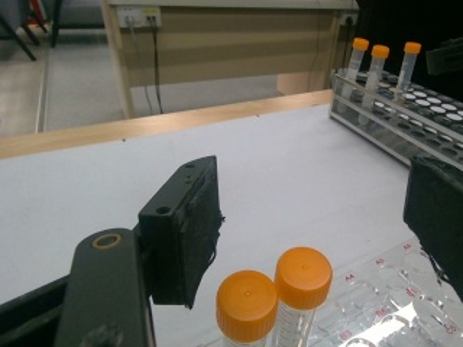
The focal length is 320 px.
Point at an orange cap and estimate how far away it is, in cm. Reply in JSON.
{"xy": [248, 300], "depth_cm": 10.1}
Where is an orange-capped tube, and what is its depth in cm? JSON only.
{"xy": [303, 276], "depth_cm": 11.5}
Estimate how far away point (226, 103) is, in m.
2.243
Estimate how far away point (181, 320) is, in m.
0.219
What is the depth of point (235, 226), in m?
0.299
